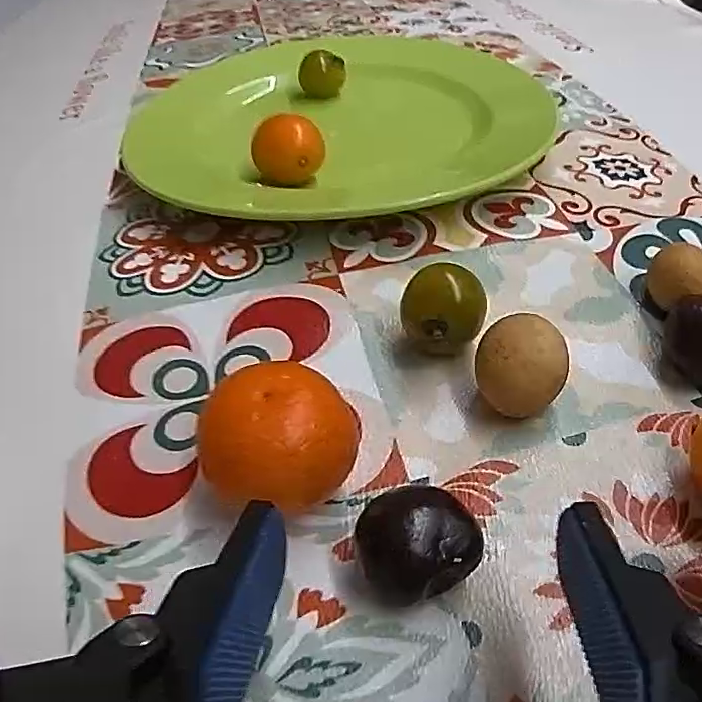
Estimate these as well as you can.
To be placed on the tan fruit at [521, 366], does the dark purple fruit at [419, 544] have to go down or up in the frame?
up

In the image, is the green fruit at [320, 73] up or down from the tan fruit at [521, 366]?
up

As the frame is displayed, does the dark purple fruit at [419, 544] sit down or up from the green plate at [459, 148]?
down

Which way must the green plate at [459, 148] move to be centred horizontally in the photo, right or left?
left

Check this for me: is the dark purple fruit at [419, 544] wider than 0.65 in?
yes

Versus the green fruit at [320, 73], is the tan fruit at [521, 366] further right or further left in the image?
right

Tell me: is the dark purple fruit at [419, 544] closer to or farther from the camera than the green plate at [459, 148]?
closer

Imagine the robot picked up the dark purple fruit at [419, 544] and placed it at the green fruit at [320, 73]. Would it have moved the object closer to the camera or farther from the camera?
farther

